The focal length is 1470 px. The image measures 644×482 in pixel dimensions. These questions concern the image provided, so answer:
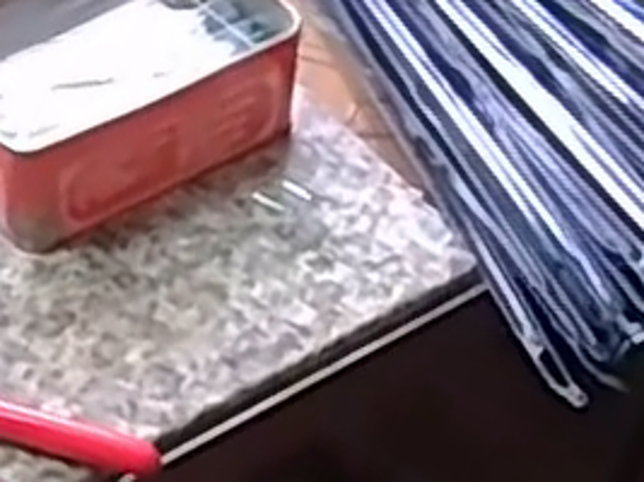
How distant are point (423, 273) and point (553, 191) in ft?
0.175

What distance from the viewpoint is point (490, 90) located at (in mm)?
548

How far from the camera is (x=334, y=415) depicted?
1.162 metres

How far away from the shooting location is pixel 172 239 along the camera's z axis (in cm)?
50.5

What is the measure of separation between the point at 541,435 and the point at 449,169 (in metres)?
0.554

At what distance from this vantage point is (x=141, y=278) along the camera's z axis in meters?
0.496

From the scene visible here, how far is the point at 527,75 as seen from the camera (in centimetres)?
55.3

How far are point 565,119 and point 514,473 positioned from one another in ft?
1.864

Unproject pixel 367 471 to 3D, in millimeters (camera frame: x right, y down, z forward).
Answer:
(35, 178, 1147)

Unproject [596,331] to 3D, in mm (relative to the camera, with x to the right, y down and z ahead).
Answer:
(87, 29, 474)

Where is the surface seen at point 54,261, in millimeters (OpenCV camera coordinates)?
(-91, 7, 496)

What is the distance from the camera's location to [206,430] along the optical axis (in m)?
0.463

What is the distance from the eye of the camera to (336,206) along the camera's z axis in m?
0.522

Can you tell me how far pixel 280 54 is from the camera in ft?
1.677

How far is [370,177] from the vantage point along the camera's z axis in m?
0.533
